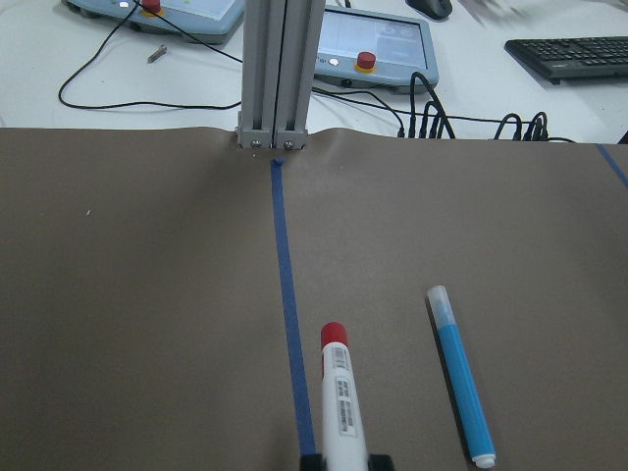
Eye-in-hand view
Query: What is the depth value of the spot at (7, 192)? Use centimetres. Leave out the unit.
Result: 38.5
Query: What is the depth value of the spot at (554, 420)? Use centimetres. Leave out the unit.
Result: 32.4
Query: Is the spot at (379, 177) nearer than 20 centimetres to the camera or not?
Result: nope
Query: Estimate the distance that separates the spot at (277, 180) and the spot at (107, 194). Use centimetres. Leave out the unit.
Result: 15.2
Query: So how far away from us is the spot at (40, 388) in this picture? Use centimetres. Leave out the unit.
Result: 29.1
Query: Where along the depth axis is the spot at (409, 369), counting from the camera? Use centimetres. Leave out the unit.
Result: 33.4
